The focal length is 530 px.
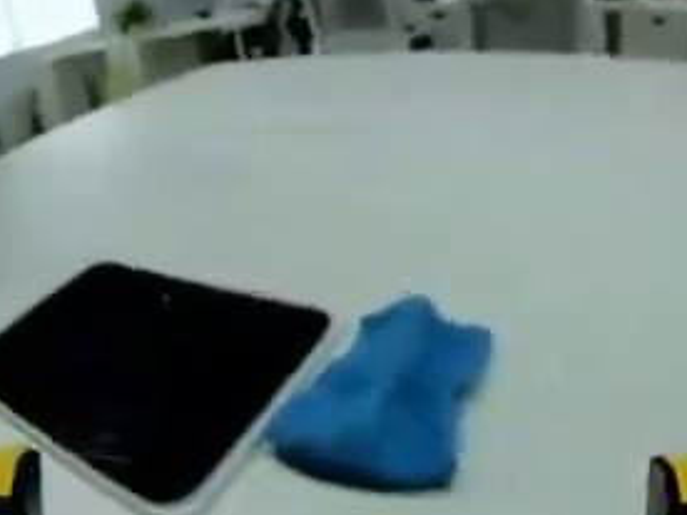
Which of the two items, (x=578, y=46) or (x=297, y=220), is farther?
(x=578, y=46)

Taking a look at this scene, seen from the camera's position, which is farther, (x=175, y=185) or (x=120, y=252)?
(x=175, y=185)

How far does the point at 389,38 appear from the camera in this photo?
2.213 metres

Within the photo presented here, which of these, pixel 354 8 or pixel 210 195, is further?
pixel 354 8

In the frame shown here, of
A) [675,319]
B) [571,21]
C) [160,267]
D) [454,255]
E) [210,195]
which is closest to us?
[675,319]

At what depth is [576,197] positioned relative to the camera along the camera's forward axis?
0.437 meters

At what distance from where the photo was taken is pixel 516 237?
0.391 m

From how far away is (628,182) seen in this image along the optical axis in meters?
0.451

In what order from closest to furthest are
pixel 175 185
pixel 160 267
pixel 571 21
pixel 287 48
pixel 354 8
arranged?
pixel 160 267
pixel 175 185
pixel 571 21
pixel 354 8
pixel 287 48

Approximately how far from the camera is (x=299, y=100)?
2.799ft

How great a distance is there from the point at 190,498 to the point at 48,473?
88mm

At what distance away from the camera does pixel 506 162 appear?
52.2 cm

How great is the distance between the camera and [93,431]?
249 mm

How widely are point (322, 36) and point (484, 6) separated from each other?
0.826 m

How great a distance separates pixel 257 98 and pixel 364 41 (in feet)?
4.983

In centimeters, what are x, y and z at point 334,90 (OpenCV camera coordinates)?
(-1.4, -29.3, 89.4)

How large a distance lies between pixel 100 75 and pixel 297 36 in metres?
1.890

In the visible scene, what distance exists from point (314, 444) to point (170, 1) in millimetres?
6519

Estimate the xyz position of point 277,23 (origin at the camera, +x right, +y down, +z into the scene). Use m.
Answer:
(-0.562, -2.030, 4.227)

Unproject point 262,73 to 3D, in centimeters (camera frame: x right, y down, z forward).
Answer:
(-18.7, -42.8, 116.2)

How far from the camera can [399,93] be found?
82.4 cm

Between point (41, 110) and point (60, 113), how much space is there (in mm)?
319

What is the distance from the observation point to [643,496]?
0.188 m
